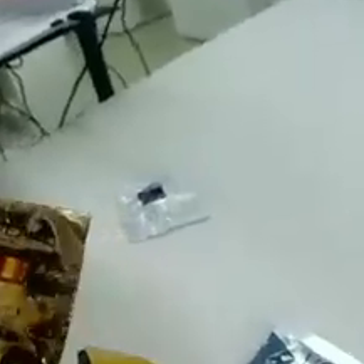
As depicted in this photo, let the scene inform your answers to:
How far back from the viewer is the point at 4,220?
11.6 centimetres

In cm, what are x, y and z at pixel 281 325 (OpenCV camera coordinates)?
(6.4, 8.1, 19.5)

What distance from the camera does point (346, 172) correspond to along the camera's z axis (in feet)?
0.963

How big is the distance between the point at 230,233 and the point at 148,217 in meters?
0.067

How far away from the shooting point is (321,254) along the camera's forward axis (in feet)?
0.762

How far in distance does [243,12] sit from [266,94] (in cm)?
213.9

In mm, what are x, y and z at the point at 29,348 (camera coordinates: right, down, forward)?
(-51, 61, 110)

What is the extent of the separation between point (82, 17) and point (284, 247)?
316 mm

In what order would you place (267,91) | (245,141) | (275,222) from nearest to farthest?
(275,222)
(245,141)
(267,91)

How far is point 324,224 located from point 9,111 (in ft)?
6.546

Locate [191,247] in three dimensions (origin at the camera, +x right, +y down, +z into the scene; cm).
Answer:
(0.8, 4.5, 25.1)

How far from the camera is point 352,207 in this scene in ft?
0.856

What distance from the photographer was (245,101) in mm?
411

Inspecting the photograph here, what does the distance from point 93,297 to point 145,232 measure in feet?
0.215

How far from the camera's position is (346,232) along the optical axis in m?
0.244

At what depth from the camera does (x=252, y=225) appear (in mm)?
260

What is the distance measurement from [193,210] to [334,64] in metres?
0.351

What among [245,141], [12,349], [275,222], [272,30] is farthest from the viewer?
[272,30]

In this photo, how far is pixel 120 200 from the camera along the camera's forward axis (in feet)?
0.980

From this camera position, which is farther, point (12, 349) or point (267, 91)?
point (267, 91)

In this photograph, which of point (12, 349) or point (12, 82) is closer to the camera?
point (12, 349)

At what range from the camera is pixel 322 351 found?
17.6cm

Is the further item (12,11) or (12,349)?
(12,11)
